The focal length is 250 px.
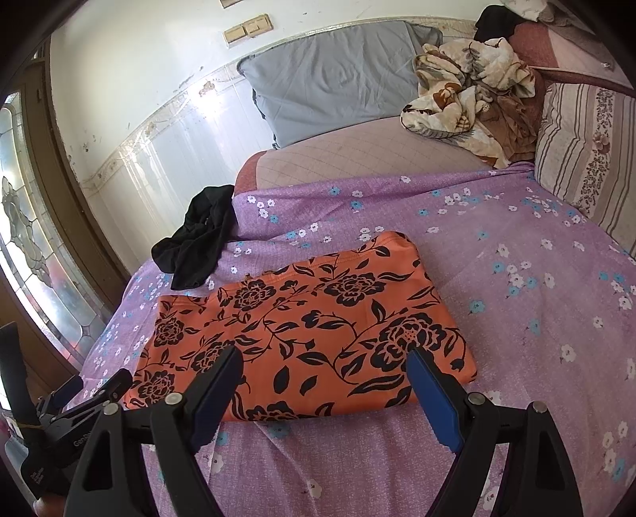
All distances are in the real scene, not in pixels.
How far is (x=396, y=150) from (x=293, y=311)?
1.539ft

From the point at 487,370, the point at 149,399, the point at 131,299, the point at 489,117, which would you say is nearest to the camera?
the point at 487,370

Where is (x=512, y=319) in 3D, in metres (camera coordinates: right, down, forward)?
(0.224, 0.045, 0.223)

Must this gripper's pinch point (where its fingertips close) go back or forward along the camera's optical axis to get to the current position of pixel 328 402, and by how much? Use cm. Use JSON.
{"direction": "forward", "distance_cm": 6.9}

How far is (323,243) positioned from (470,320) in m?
0.325

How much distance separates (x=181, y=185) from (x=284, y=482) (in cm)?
106.0

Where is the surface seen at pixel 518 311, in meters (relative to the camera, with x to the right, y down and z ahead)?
(0.237, 0.037, 0.226)

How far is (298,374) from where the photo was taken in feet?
0.763

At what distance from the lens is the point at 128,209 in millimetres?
896

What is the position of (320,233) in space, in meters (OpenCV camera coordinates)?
(-0.006, -0.102, 0.522)

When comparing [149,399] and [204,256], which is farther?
[204,256]

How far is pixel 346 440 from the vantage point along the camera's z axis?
19.2cm

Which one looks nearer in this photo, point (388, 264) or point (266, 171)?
point (388, 264)

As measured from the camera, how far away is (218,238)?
2.045ft

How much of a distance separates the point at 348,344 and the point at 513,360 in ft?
0.601

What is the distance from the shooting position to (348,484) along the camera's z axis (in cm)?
15.4

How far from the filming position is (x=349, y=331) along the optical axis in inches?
10.38

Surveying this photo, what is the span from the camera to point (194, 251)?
22.53 inches

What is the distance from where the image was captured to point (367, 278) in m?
0.335

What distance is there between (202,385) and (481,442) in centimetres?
9.7

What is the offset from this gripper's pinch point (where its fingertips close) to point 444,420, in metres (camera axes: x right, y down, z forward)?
(0.042, 0.013, -0.061)

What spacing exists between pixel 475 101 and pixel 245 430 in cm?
81.8

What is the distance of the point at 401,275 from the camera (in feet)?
1.059

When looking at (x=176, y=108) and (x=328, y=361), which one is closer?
(x=328, y=361)

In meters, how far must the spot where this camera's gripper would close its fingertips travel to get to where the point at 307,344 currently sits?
0.137

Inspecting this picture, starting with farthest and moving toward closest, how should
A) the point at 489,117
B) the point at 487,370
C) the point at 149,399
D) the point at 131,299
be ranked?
the point at 131,299 > the point at 489,117 > the point at 149,399 > the point at 487,370

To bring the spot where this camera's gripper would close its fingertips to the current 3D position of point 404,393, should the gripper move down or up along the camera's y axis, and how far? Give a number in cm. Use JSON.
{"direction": "down", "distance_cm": 6.2}
